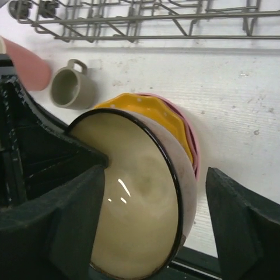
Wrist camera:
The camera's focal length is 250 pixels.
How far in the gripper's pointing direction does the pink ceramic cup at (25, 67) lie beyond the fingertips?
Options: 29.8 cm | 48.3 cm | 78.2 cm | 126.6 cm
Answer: 29.8 cm
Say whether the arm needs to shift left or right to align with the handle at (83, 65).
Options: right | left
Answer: left
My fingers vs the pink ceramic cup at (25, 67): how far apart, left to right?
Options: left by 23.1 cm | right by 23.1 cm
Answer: left by 23.1 cm
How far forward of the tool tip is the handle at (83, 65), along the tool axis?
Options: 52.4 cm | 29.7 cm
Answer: 29.7 cm
